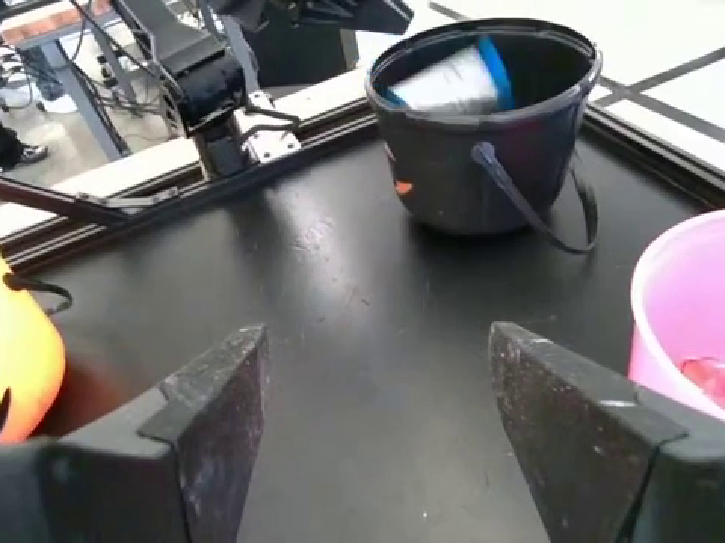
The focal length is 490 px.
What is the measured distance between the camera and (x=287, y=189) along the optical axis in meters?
0.550

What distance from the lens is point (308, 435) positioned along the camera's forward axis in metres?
0.343

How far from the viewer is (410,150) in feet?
1.254

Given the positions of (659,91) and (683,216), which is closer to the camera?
(683,216)

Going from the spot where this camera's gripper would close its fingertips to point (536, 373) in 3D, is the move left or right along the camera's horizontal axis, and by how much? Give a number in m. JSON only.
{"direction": "right", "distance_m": 0.027}

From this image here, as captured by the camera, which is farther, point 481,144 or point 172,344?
point 172,344

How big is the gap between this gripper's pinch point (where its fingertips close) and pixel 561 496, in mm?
44

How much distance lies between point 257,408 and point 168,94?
0.467 metres

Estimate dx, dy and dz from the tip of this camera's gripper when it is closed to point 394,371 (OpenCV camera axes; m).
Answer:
(0.020, 0.056, 0.258)

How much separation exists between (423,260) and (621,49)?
2387mm

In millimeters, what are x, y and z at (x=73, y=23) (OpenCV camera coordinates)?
(-867, -745, 1404)

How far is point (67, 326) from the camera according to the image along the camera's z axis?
456 mm

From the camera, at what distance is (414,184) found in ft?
1.342

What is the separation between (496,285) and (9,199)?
0.475m

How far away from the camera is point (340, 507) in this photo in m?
0.307

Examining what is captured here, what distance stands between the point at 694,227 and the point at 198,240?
42.7 cm

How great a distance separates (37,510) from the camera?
0.034 meters

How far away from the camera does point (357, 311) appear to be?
0.412 meters

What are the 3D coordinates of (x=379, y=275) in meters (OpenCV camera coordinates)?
(0.014, 0.003, 0.436)

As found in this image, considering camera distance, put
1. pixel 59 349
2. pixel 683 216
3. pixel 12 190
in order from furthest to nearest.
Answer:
pixel 12 190 → pixel 683 216 → pixel 59 349

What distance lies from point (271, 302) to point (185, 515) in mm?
380

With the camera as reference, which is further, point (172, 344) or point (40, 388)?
point (172, 344)

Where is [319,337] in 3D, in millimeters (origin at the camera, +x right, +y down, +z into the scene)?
(-36, 53, 401)

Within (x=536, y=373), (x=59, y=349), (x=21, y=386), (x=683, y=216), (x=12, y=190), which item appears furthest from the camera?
(x=12, y=190)

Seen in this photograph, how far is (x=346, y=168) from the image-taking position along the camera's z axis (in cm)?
55.8

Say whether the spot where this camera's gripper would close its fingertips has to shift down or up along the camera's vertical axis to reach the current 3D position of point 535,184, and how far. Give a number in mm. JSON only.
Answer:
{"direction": "up", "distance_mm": 85}

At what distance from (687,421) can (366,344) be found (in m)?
0.325
